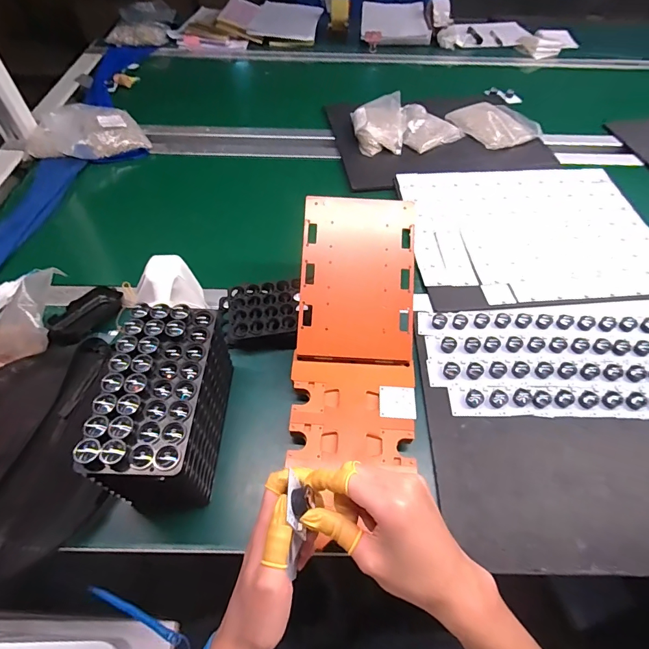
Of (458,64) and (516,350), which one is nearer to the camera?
(516,350)

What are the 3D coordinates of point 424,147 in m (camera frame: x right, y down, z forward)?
(0.227, -0.400, 0.898)

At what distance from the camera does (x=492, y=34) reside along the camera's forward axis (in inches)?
52.18

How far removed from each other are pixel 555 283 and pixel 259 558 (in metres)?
0.646

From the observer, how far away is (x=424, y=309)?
0.642 m

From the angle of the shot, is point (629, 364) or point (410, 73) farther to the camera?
point (410, 73)

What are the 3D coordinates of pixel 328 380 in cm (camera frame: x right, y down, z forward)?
(0.5, 7.7, 54.3)

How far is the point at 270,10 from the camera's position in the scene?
1.252 metres

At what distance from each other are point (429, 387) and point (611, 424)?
0.251 metres

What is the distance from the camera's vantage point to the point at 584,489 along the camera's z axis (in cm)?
49.3

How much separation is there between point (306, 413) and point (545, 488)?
0.313m

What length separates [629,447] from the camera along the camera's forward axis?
522 mm

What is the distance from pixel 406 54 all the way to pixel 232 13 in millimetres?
561

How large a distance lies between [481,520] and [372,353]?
0.791ft

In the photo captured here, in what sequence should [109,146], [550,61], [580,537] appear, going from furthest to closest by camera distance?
1. [550,61]
2. [109,146]
3. [580,537]

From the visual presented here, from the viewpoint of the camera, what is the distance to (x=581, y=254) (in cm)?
73.2

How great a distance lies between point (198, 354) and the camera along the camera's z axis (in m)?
0.448

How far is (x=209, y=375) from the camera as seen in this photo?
47.4 cm

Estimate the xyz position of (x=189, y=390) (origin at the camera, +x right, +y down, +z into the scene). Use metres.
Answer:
(-0.144, 0.071, 0.426)

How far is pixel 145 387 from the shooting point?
1.346 ft

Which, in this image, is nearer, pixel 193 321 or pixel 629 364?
pixel 193 321

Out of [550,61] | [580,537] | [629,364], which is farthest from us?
[550,61]

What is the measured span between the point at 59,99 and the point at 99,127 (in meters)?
0.296
